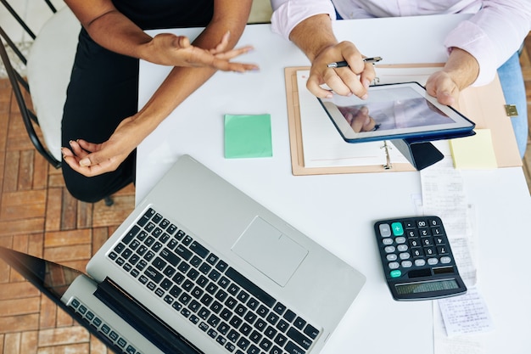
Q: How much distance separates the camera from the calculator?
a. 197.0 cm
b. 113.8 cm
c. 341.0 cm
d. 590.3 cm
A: b
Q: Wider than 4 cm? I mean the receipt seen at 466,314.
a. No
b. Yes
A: b
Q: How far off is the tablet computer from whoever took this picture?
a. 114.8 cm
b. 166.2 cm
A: a
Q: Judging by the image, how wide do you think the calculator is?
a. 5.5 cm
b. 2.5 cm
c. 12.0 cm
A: c
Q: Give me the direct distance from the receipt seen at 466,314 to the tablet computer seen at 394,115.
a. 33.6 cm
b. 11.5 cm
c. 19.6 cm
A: a
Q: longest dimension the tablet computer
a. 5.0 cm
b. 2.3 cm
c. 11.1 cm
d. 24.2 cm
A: d
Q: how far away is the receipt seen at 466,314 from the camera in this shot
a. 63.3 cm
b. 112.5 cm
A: b
